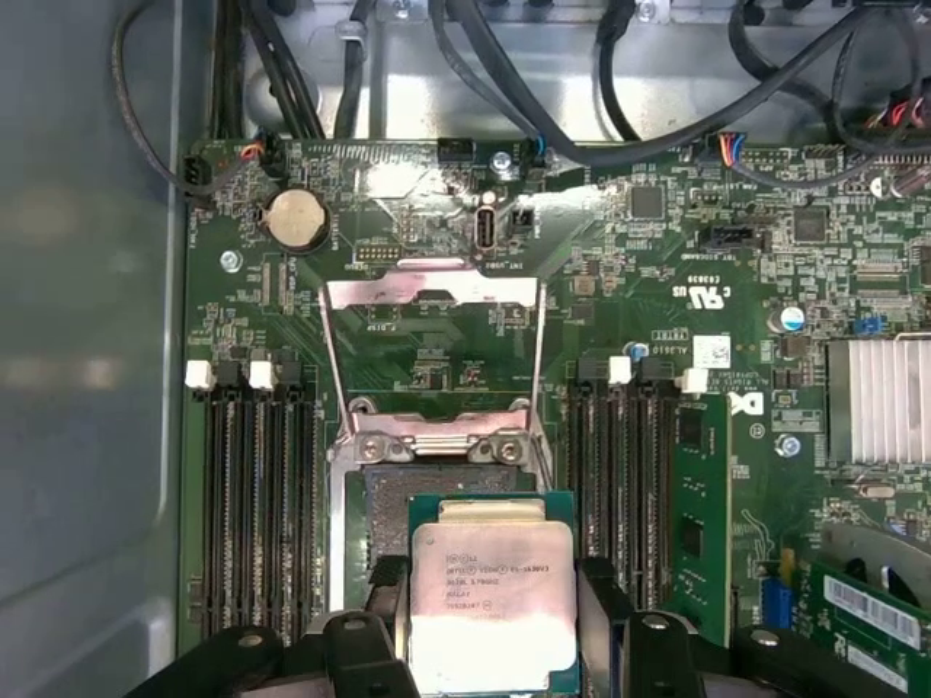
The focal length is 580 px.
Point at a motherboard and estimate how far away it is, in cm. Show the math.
Location: (666, 326)
Edges: (186, 395), (920, 395)
Apparent span = 920 − 186 = 734 px
Actual span ≈ 24.3 cm
Depth = focal length × actual span / apparent span = 580 × 24.3 / 734 = 19.2 cm
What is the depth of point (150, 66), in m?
0.181
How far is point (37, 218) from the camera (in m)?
0.134
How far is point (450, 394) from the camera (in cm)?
20.1
